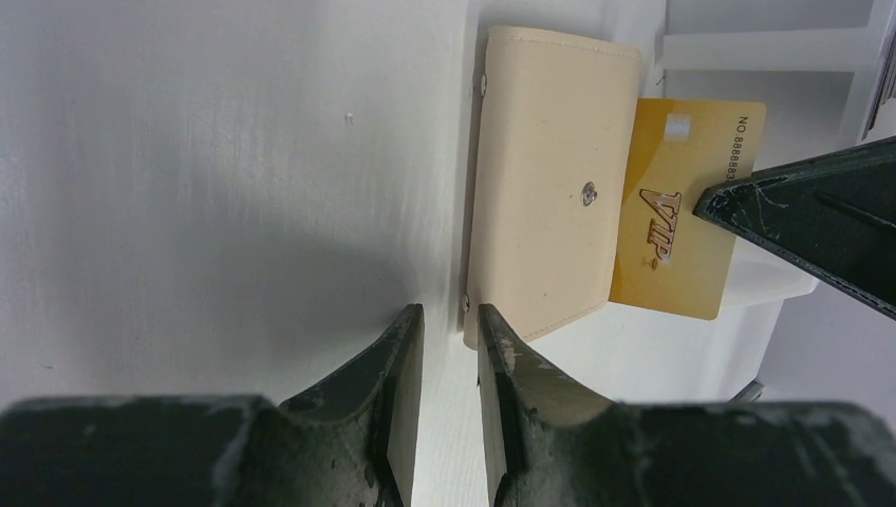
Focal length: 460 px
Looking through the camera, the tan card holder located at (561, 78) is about 142 mm away.
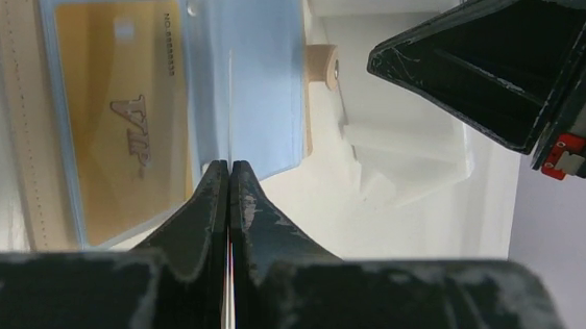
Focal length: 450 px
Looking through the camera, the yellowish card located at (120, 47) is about 166 mm away.
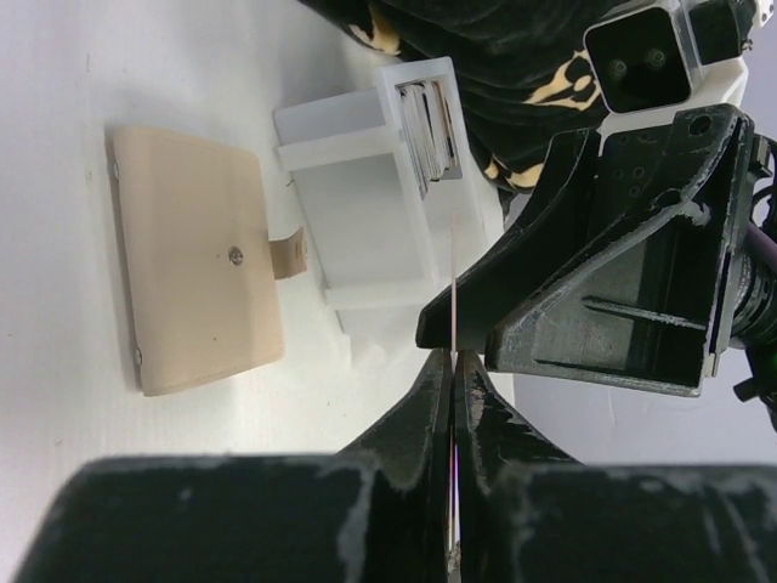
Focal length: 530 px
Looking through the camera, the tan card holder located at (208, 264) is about 224 mm away.
